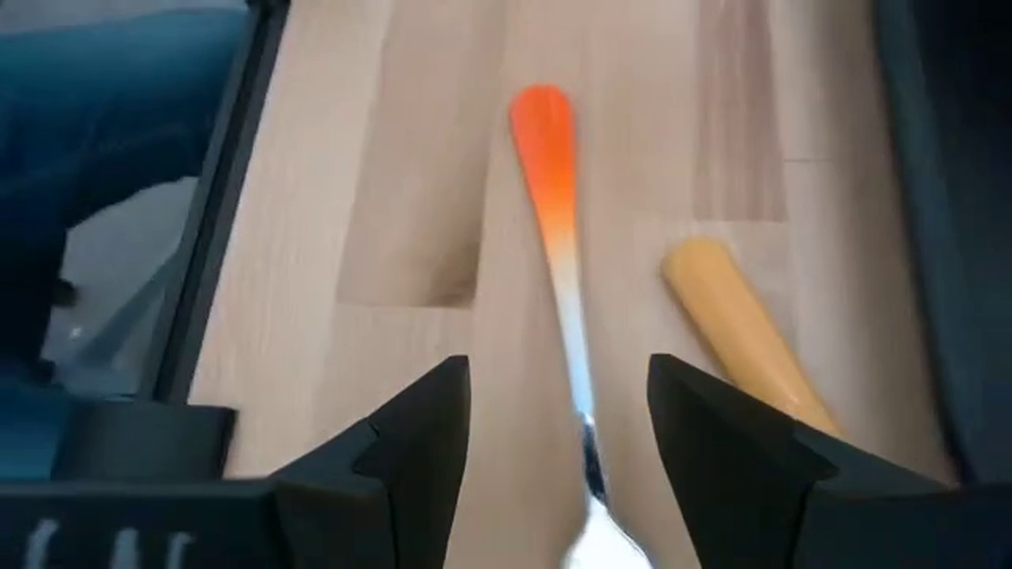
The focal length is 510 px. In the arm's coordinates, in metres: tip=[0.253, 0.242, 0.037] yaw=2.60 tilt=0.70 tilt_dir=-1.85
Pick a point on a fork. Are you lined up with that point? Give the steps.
Fork: at (544, 174)
Going straight down, the gripper lands at: (576, 393)
Error right in the image: about -0.008 m
Error up in the image: about 0.071 m
Image right, in the arm's axes = (cos(yaw), sin(yaw)) = (cos(2.60), sin(2.60)) = (-0.857, 0.516)
Image up, in the arm's axes = (-sin(yaw), cos(yaw)) = (-0.516, -0.857)
Move = error right * image right + error up * image up = -0.008 * (-0.857, 0.516) + 0.071 * (-0.516, -0.857) = (-0.030, -0.065) m
New position = tip + move = (0.253, 0.242) + (-0.030, -0.065) = (0.223, 0.177) m
Distance to move = sqrt((-0.030)^2 + (-0.065)^2) = 0.072 m
Lined up (within 0.02 m)? 0.072 >= 0.02, so no
